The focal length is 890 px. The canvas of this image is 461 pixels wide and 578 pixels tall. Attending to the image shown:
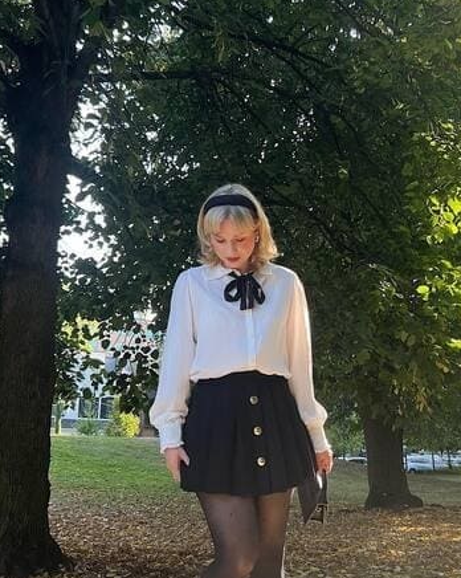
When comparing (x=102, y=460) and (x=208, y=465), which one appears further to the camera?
(x=102, y=460)

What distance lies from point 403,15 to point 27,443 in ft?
16.9

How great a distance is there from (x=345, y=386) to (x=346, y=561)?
4.33 meters

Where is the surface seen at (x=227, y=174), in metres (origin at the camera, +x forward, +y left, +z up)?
(8.77, 0.03, 1.12)

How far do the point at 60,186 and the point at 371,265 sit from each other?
9.78 ft

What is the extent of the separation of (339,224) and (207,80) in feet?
6.78

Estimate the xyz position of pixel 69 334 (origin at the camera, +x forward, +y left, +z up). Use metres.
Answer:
(11.68, 2.12, -0.60)

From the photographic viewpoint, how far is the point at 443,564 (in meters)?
9.62

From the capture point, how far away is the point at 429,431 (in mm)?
29576

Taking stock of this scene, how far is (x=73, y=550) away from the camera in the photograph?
998 cm

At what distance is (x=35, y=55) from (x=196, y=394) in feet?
19.0

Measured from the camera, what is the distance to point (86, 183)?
28.4ft

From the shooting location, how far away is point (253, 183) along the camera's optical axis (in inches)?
345

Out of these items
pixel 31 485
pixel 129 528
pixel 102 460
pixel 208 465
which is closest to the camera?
pixel 208 465

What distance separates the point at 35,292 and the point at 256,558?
514 centimetres

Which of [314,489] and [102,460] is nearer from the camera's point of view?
[314,489]

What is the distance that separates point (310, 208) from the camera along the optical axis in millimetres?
8900

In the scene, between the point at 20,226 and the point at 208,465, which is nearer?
the point at 208,465

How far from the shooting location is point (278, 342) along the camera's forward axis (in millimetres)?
3302

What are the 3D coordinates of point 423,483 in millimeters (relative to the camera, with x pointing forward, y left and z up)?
(32355, -7038, -7089)

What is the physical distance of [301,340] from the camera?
3388mm

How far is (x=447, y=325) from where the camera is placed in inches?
346

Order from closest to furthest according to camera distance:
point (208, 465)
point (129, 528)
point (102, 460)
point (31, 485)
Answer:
point (208, 465)
point (31, 485)
point (129, 528)
point (102, 460)
